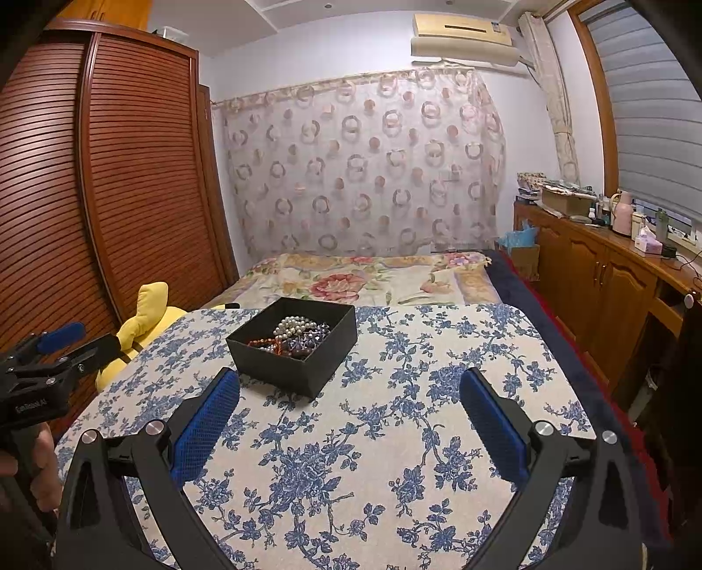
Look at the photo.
Depth to the pearls at pixel <294, 326>, please. Use a full sentence.
=> The depth at the pearls at pixel <294, 326> is 393 millimeters.
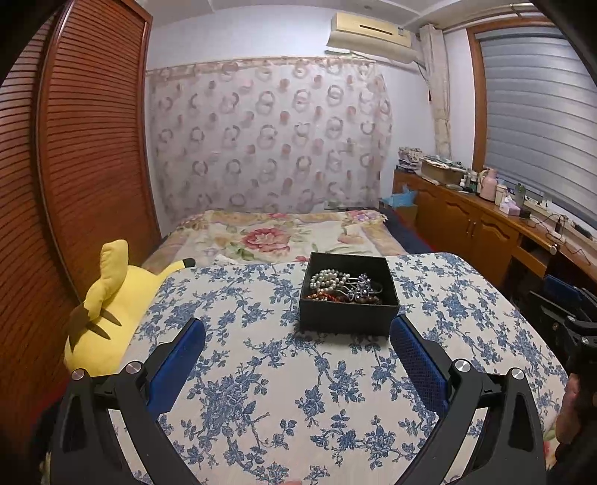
Depth to the flowered cover at pixel <283, 235>, please. Use a full sentence.
=> The depth at the flowered cover at pixel <283, 235> is 1247 millimeters.
